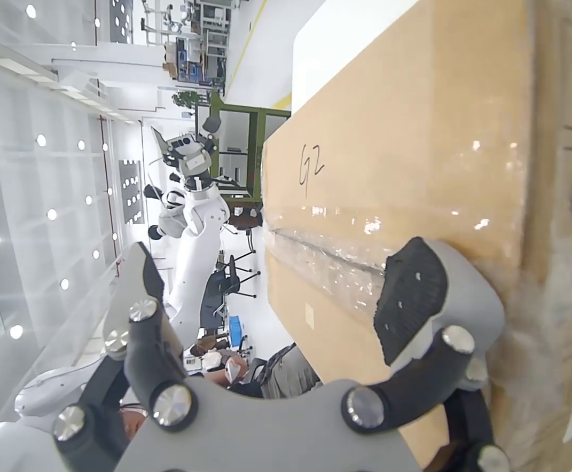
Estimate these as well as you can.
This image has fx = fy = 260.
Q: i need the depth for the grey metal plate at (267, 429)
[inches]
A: about 2.1 inches
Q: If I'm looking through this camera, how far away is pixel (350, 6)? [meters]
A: about 0.396 meters
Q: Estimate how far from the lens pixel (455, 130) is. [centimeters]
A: about 9.3 centimeters
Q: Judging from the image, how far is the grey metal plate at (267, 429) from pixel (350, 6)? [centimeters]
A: about 54.8 centimeters
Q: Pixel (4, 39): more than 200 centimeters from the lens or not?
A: yes
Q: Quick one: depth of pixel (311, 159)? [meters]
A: about 0.208 meters
